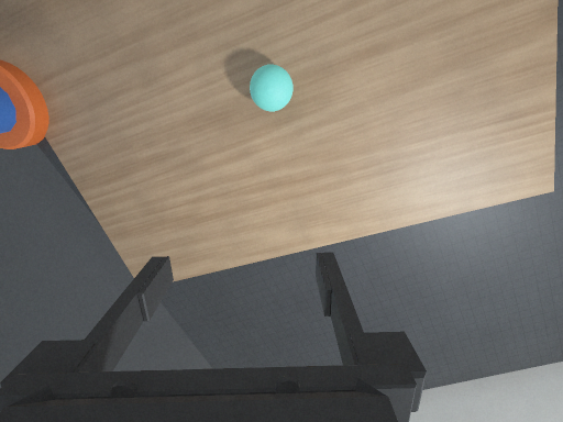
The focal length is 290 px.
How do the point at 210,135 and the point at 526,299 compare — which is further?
the point at 526,299

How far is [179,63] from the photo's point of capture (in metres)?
0.281

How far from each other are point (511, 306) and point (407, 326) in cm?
12.7

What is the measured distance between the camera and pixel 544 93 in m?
0.262

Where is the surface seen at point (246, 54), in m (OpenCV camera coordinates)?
(-0.033, -0.149, 0.272)

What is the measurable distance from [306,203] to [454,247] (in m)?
0.181

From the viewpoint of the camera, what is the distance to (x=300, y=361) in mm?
433

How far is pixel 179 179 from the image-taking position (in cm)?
33.1

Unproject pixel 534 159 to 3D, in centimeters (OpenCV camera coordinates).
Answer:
(25.3, -5.1, 28.6)

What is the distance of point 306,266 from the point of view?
364 mm

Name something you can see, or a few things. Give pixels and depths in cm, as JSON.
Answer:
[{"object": "ball", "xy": [271, 87], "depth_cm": 24.5}]

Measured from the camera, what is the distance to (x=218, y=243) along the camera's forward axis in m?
0.361

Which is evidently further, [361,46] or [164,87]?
[164,87]

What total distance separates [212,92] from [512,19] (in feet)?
0.895

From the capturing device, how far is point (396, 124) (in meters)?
0.285

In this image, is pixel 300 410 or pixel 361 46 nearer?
pixel 300 410

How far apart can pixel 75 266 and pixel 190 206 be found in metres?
1.444

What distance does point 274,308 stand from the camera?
1.300 ft
